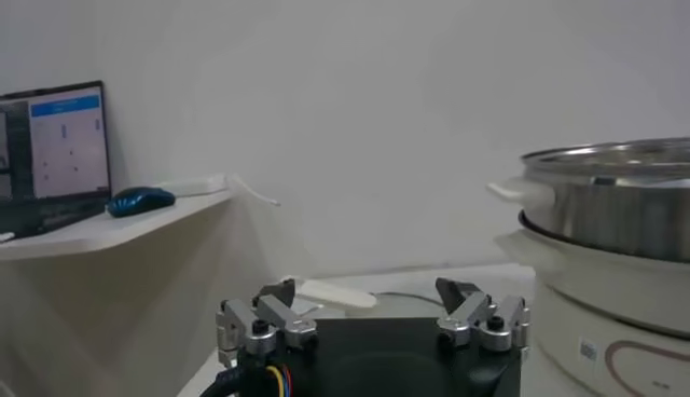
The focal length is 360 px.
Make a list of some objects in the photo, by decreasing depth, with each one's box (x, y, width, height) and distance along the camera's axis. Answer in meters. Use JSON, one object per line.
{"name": "black laptop", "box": [0, 82, 111, 155], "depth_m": 0.691}
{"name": "white power strip", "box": [156, 174, 73, 23], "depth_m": 0.653}
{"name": "blue computer mouse", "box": [107, 187, 69, 31], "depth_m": 0.500}
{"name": "white plastic handle", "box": [495, 230, 70, 44], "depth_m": 0.363}
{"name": "white plastic handle", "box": [486, 177, 69, 31], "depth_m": 0.351}
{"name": "white electric steamer pot", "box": [487, 138, 203, 200], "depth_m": 0.290}

